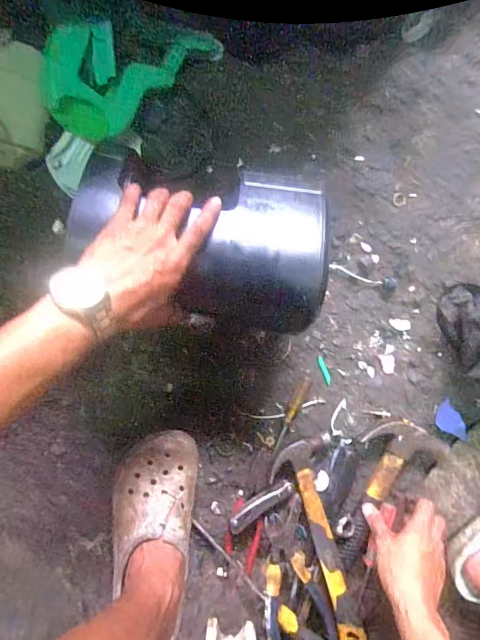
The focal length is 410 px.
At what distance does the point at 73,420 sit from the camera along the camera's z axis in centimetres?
57.1

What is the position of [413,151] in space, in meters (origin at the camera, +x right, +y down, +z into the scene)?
(0.250, -0.243, 0.595)

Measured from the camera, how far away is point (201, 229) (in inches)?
15.94

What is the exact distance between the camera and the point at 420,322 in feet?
1.997

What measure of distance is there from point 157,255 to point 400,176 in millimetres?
405

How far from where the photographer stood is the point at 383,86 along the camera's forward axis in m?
0.583

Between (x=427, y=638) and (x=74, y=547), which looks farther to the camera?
(x=74, y=547)

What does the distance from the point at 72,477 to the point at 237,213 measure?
16.81 inches

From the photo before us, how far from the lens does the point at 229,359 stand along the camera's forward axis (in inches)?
23.26

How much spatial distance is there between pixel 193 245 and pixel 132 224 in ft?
0.198

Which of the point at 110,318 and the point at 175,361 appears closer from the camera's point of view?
the point at 110,318

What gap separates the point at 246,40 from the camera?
0.554 m

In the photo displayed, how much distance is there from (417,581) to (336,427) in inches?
7.79

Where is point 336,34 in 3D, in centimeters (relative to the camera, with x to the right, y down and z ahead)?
(13.4, -39.7, 57.3)

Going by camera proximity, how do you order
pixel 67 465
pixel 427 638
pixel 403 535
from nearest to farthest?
pixel 427 638, pixel 403 535, pixel 67 465

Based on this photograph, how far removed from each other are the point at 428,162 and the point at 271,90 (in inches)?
9.71

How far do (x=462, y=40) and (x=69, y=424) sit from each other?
2.514ft

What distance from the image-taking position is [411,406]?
0.603 metres

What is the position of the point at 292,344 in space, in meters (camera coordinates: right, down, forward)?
(0.074, 0.034, 0.586)

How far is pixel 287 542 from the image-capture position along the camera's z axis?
56.1cm

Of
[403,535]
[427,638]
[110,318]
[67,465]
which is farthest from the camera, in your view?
[67,465]

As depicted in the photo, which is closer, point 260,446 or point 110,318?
point 110,318

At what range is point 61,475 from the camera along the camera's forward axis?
57.0 centimetres
